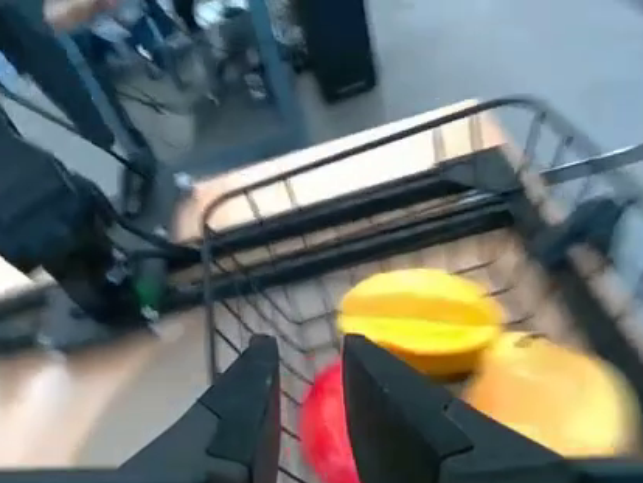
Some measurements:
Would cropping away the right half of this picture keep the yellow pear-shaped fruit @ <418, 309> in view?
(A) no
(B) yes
(A) no

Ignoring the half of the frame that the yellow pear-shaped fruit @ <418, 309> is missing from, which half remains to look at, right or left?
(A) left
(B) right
(B) right

